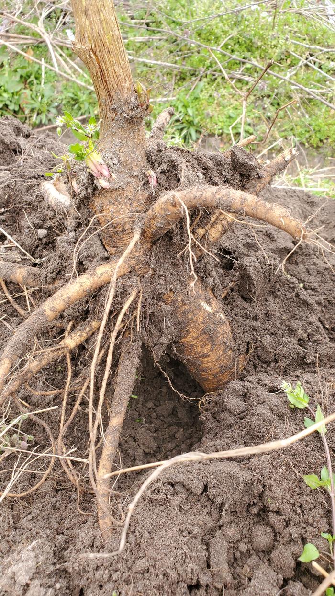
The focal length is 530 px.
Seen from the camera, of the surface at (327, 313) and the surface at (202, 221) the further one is the surface at (327, 313).
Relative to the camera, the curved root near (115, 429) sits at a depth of 68cm.
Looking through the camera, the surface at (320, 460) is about 63cm away.
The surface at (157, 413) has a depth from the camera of 88cm.
